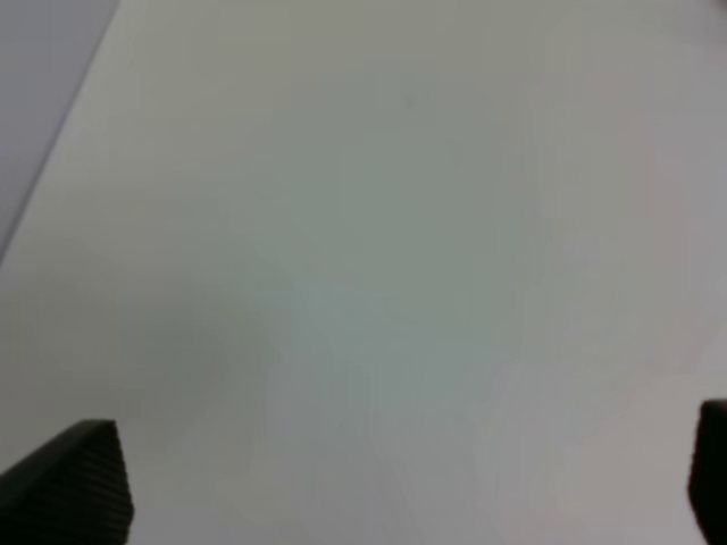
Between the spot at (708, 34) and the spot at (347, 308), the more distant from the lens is the spot at (708, 34).
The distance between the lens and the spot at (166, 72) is 19.0 inches.
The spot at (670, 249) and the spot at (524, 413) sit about 5.5 inches from each other.
